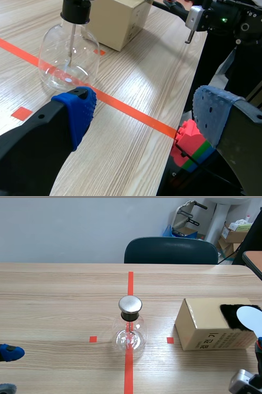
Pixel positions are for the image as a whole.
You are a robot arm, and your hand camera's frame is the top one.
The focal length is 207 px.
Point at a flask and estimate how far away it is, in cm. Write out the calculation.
Pixel: (68, 49)
Endpoints: (46, 32), (98, 42)
Span in pixels = √((98 - 46)² + (42 - 32)²) = 53 px
Physical span ≈ 7.7 cm
Depth = focal length · physical span / span in pixels = 207 · 7.7 / 53 = 30.1 cm
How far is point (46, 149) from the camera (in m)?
0.087
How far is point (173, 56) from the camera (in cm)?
51.6
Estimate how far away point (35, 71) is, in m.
0.350
